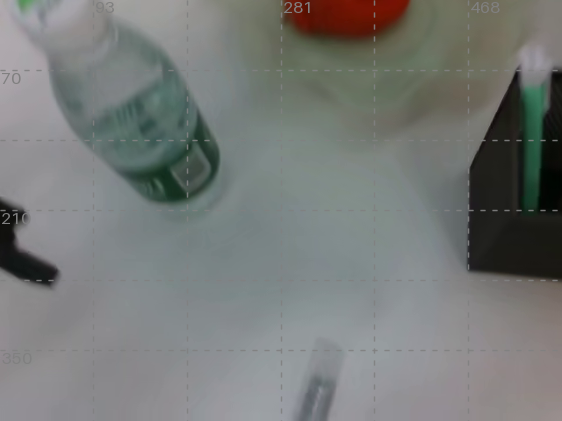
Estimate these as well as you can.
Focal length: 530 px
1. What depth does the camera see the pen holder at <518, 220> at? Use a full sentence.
Relative to the camera, the pen holder at <518, 220> sits at a depth of 8.9 in.
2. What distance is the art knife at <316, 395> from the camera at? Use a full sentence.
By my estimate, the art knife at <316, 395> is 11.4 in from the camera.
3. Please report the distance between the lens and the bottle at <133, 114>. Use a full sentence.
By my estimate, the bottle at <133, 114> is 9.6 in from the camera.
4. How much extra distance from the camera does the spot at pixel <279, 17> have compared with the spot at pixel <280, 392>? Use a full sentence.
Along the optical axis, the spot at pixel <279, 17> is offset behind the spot at pixel <280, 392> by 3.7 in.
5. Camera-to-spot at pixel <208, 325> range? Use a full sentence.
Seen from the camera, the spot at pixel <208, 325> lies at a depth of 12.5 in.
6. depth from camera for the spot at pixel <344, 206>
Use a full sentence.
In this image, the depth of the spot at pixel <344, 206> is roughly 13.3 in.
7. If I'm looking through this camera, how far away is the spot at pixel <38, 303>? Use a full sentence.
Looking through the camera, the spot at pixel <38, 303> is about 13.1 in away.
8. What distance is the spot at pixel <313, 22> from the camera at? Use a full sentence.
Looking through the camera, the spot at pixel <313, 22> is about 14.1 in away.
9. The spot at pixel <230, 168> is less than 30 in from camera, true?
Yes.
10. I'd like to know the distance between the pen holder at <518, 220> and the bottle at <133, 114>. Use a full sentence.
The bottle at <133, 114> lies at a distance from the pen holder at <518, 220> of about 6.9 in.
